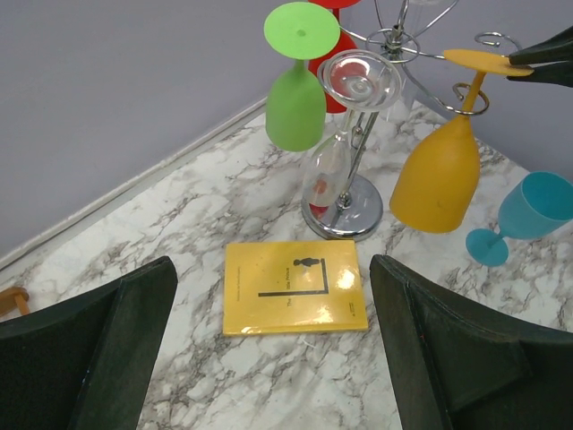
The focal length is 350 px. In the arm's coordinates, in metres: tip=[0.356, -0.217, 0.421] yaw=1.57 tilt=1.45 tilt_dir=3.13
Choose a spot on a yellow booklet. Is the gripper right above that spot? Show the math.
Yellow booklet: at (285, 287)
Spot straight below the gripper: (271, 390)
Error right in the picture: about 0.019 m
Error up in the picture: about 0.145 m
Picture right, in the arm's axes = (cos(yaw), sin(yaw)) = (cos(1.57), sin(1.57)) = (0.001, 1.000)
Picture up, in the arm's axes = (-sin(yaw), cos(yaw)) = (-1.000, 0.001)
Move = error right * picture right + error up * picture up = 0.019 * (0.001, 1.000) + 0.145 * (-1.000, 0.001) = (-0.145, 0.019) m
Target = tip + move = (0.356, -0.217) + (-0.145, 0.019) = (0.211, -0.198) m
Length of the move = sqrt((-0.145)^2 + 0.019^2) = 0.146 m
Lined up (within 0.02 m)? 0.146 >= 0.02, so no
